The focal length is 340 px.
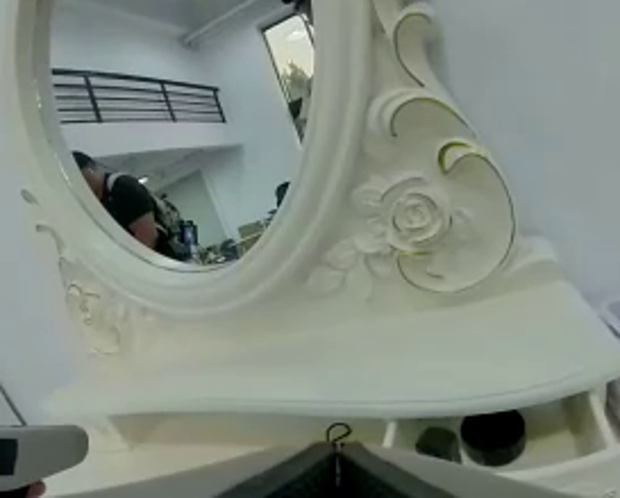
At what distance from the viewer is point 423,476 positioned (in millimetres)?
76

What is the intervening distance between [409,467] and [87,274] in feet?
1.807

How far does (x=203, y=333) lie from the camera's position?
0.433 m

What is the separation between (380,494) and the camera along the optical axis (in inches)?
2.92

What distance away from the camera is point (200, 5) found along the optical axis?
3858mm

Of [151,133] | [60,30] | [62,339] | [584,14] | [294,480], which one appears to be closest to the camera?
[294,480]

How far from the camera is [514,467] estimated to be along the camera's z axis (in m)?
0.194

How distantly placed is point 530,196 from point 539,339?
14.6cm

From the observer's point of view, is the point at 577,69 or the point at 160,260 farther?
the point at 160,260

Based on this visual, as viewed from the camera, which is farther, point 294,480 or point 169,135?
point 169,135

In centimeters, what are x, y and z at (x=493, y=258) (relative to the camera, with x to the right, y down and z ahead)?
(16.3, 0.7, 28.0)

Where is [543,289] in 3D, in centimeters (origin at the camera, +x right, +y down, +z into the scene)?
(21.2, 3.5, 26.9)

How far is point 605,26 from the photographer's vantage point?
0.733 feet

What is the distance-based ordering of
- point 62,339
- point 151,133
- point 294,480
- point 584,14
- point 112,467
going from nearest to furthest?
1. point 294,480
2. point 584,14
3. point 112,467
4. point 62,339
5. point 151,133

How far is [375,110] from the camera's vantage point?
27.8cm

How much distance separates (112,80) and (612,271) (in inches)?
216.45

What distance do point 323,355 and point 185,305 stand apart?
20.0 centimetres

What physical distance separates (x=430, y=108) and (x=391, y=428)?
0.252 metres

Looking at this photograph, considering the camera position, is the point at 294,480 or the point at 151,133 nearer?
the point at 294,480

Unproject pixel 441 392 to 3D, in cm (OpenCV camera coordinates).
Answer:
(8.7, 9.5, 20.6)

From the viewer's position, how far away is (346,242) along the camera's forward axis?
1.093 feet

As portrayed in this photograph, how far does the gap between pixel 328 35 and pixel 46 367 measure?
861 millimetres

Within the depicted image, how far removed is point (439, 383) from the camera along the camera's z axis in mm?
216
